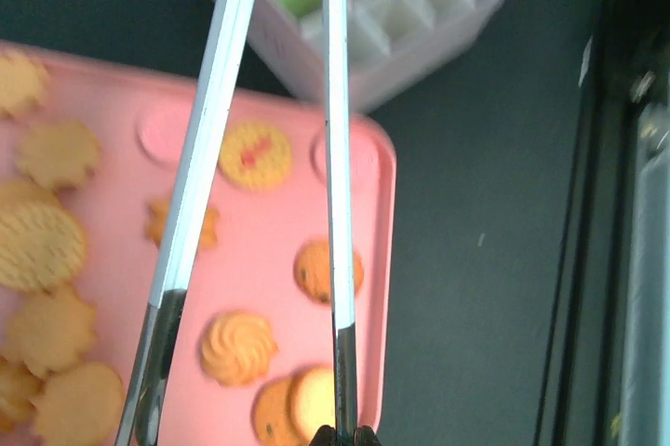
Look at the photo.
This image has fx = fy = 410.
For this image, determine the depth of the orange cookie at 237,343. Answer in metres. I'd estimate 0.220 metres.
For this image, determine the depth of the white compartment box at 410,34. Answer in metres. I'd estimate 0.261 metres.
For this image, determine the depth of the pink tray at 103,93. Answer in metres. I'd estimate 0.252 metres.
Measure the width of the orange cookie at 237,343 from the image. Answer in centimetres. Approximately 4.1 centimetres.
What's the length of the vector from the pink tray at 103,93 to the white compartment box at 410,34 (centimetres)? My estimate is 19.9 centimetres.
